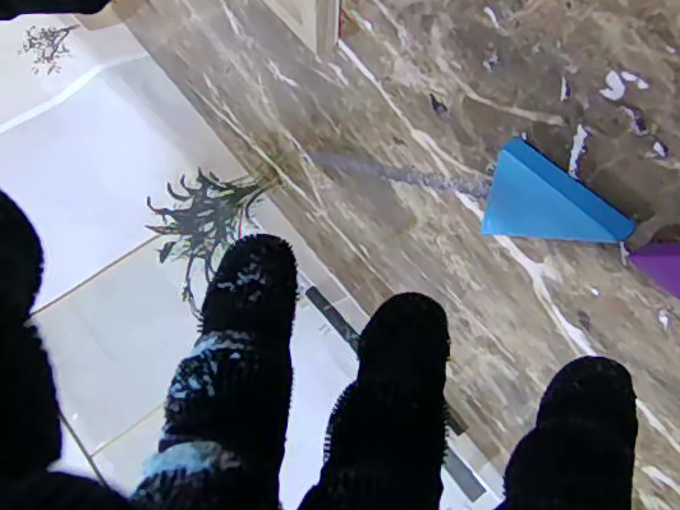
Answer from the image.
Input: Need the farther of point column 624, row 70 and point column 286, row 152 from the camera.
Output: Point column 286, row 152.
Input: Am I right that point column 472, row 453 is closer to the camera than point column 494, row 281, or not? (Y/N)
Output: N.
Input: Check which of point column 496, row 128 and point column 290, row 113 is farther from the camera.
Output: Point column 290, row 113.
Input: How far into the scene is point column 54, row 182, counting from the camera?
Output: Approximately 53.8 centimeters.
